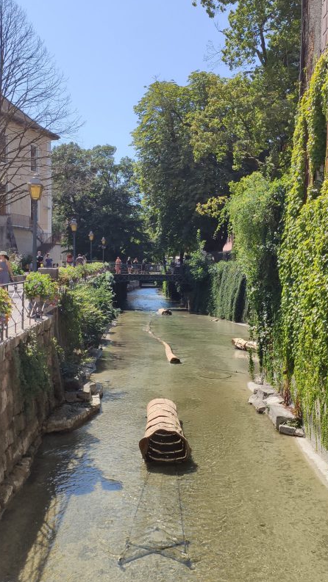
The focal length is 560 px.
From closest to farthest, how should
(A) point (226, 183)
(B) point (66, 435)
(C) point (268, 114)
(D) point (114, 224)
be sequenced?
(B) point (66, 435), (C) point (268, 114), (A) point (226, 183), (D) point (114, 224)

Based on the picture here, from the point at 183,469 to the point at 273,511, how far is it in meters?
1.99

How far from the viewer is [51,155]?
27479mm

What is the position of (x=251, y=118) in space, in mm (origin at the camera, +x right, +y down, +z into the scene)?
(3350, -6638, 21494)

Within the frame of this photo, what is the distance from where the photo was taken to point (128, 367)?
17.7m

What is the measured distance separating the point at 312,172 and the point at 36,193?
22.0ft

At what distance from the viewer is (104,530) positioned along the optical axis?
7190mm

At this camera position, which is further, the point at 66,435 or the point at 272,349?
the point at 272,349

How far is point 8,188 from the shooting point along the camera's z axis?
33818 millimetres

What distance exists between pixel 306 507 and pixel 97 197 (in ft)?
152

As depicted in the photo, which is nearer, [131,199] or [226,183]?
[226,183]

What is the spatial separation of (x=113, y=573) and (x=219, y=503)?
87.7 inches

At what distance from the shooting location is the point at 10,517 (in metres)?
7.48

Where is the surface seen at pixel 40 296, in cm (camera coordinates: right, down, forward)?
(-270, 11, 1223)

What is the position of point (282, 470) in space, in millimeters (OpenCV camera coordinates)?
(1956, 2967, 9140)

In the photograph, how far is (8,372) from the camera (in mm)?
8940

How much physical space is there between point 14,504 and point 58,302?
7338 millimetres

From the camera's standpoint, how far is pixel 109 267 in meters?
42.8

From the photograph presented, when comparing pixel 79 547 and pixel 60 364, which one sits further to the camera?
pixel 60 364

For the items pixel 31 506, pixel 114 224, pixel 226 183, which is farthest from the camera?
pixel 114 224

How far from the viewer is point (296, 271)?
10.6m

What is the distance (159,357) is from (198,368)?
2194 mm

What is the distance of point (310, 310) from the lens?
9241 millimetres
